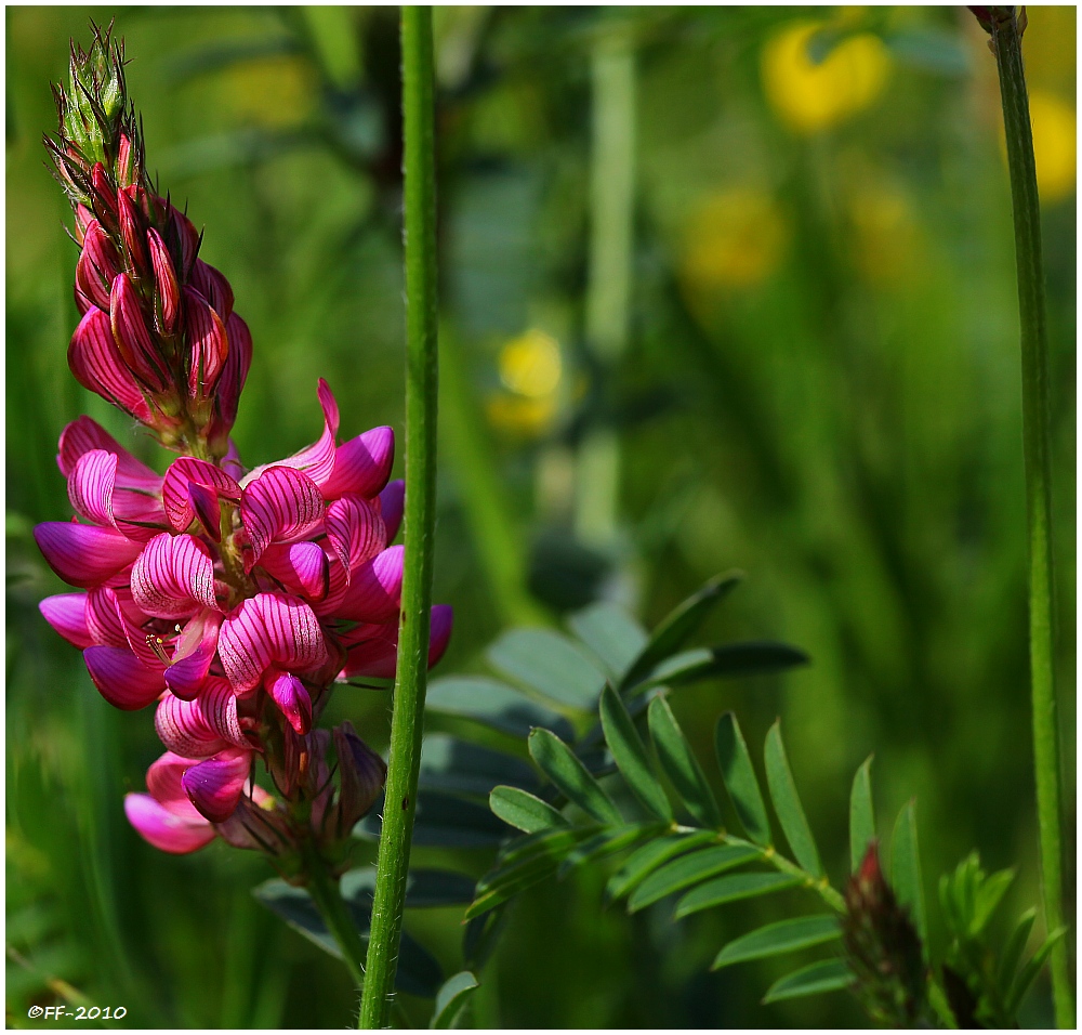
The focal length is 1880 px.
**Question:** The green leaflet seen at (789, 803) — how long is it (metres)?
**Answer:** Roughly 0.014m.

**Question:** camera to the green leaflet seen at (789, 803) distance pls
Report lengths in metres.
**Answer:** Roughly 0.166m.

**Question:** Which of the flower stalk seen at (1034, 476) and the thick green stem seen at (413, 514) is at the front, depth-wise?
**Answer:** The thick green stem.

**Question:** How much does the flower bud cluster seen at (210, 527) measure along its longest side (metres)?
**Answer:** Roughly 0.066m.

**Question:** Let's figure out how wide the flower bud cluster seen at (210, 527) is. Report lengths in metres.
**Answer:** Roughly 0.028m.

